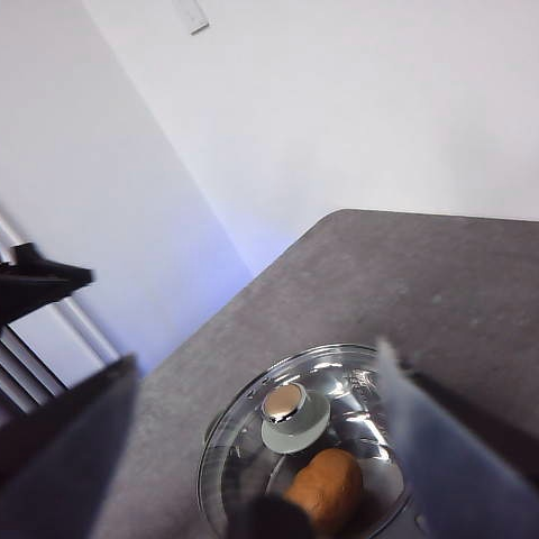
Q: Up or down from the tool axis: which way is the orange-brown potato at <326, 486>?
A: down
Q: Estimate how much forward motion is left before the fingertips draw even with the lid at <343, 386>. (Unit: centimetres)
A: 34.9
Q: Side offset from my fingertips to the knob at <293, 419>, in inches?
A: right: 1.1
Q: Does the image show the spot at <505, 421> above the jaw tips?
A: no
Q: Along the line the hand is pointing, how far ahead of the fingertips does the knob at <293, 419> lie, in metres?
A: 0.252
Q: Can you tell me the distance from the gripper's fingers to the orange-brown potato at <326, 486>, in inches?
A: 15.2
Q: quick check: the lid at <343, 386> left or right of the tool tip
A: right
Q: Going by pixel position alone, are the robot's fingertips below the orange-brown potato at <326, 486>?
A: no
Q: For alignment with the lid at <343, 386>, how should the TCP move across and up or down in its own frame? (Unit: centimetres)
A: right: 8.9, then down: 24.6
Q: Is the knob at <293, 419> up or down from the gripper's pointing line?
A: down
